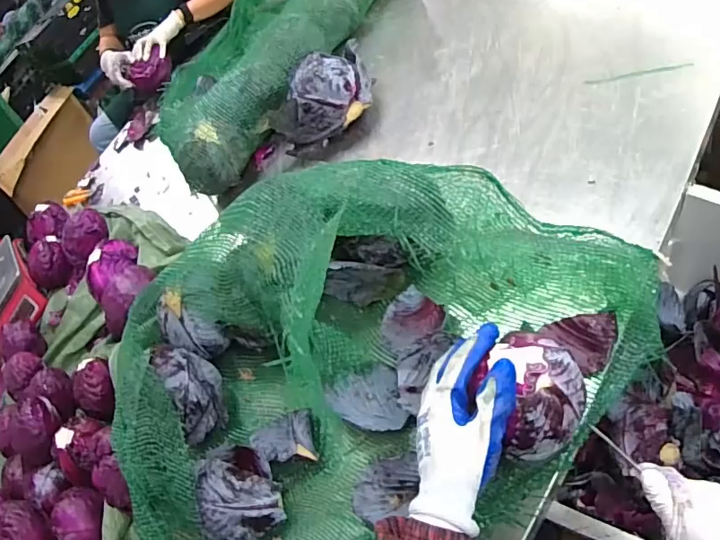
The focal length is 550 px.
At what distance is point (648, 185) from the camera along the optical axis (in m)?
0.59

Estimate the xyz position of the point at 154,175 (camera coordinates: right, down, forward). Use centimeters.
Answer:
(-46.5, -19.1, 114.8)

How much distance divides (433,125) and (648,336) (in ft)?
1.50

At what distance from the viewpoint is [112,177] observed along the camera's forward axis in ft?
4.10

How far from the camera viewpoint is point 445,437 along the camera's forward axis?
42.0 cm

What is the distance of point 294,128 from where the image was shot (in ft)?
2.81

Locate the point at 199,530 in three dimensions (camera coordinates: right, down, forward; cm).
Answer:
(-20.7, 29.4, 57.5)

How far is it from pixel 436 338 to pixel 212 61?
0.97 metres

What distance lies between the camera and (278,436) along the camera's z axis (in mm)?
614

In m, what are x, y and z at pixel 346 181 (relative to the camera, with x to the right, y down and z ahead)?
(-0.017, -0.095, 0.600)

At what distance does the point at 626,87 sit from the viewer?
68.3 cm

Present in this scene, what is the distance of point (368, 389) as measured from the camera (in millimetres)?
603

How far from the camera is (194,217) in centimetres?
99.1

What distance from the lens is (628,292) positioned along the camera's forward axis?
51.4 centimetres
